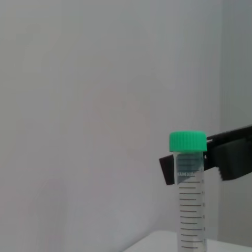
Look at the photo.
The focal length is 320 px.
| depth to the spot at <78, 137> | 44.9 centimeters |
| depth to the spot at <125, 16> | 52.6 centimeters |
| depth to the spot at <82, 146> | 45.5 centimeters |
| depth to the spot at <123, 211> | 53.3 centimeters |
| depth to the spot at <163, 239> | 57.9 centimeters |
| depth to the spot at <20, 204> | 37.8 centimeters |
